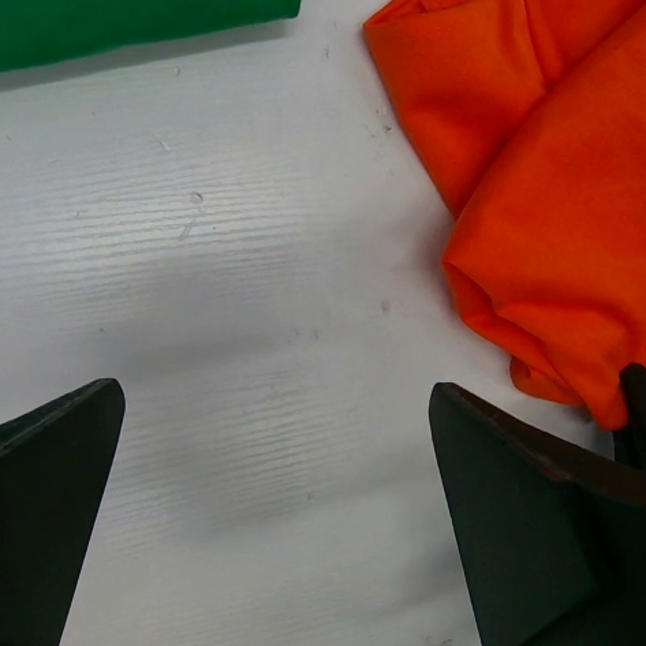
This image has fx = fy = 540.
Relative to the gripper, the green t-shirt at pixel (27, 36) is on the left.
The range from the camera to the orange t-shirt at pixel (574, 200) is 23.7 centimeters.
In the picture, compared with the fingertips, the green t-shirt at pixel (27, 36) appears higher.
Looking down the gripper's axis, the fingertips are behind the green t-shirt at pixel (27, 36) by 13.0 centimeters.
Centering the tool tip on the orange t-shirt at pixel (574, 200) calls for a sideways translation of 13.0 centimeters right.
